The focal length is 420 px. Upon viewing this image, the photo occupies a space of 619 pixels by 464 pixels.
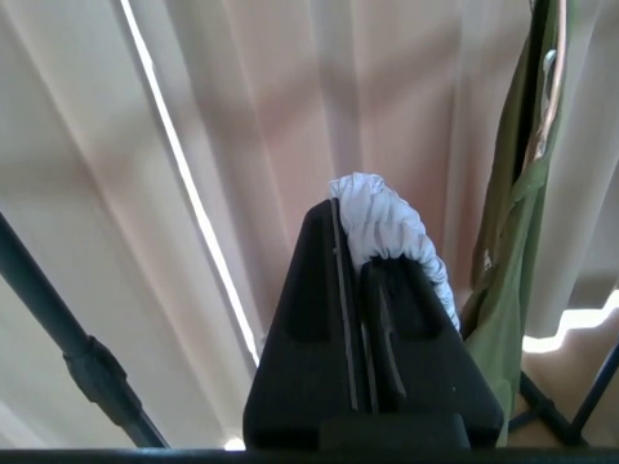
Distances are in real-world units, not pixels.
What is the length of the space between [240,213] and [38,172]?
246 millimetres

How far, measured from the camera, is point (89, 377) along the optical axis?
31.8cm

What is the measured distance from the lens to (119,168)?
0.53 meters

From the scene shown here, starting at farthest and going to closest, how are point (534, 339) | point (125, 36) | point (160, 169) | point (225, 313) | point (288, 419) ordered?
point (534, 339)
point (225, 313)
point (160, 169)
point (125, 36)
point (288, 419)

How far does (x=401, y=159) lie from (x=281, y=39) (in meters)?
0.27

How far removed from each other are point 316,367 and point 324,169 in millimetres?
524

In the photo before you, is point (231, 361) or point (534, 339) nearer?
point (231, 361)

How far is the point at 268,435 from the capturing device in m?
0.07

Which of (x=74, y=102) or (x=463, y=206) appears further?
(x=463, y=206)

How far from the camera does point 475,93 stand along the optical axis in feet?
1.98

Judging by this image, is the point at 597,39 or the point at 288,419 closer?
the point at 288,419

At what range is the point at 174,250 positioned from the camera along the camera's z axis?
61.3 centimetres

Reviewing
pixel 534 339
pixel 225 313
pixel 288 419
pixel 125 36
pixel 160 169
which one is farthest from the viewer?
pixel 534 339

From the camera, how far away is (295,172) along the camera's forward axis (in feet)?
1.96

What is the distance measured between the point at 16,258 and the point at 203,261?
0.38 metres

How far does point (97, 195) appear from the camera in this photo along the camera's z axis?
0.56 meters

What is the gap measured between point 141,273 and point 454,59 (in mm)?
560

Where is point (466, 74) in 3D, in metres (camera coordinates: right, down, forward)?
(0.218, -0.221, 0.580)

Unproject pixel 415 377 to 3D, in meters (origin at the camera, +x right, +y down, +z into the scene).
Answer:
(0.019, 0.026, 0.075)

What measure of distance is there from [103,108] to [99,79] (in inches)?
1.41

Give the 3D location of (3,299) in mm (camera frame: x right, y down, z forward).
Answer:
(-435, 96, 598)

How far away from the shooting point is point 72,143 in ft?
1.69

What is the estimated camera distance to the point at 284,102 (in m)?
0.53
